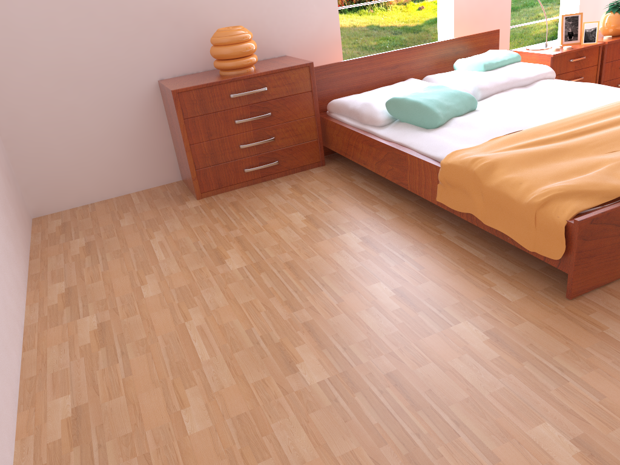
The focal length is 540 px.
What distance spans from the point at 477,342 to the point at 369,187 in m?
1.37

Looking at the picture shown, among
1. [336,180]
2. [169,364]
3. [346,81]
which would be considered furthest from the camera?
[346,81]

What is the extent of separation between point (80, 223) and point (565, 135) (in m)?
2.46

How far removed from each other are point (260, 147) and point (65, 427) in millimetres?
1911

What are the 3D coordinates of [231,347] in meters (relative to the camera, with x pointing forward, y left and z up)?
(1.80, 0.26, -0.38)

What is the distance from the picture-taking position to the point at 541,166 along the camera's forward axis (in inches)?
80.2

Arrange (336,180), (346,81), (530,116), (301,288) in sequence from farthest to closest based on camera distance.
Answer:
(346,81), (336,180), (530,116), (301,288)

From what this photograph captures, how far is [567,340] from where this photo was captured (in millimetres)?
1627

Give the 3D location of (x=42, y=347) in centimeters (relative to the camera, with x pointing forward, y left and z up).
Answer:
(193, 96, -42)

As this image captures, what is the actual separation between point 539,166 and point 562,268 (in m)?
0.45

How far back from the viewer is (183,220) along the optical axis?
2817 millimetres

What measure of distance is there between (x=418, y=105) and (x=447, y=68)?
3.62 ft

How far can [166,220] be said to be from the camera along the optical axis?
2838 mm

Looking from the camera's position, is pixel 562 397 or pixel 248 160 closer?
pixel 562 397

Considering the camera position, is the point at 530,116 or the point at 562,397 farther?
the point at 530,116

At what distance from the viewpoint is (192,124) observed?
2.89 meters

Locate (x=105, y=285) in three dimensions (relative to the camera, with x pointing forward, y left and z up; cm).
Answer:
(229, 87, -23)

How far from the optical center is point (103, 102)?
3.04 m

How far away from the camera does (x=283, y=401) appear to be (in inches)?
60.8

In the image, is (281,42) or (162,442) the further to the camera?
(281,42)

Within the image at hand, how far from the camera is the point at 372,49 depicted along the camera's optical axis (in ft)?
19.2

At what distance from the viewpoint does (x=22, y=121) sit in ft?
9.55

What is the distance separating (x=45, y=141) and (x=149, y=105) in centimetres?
60
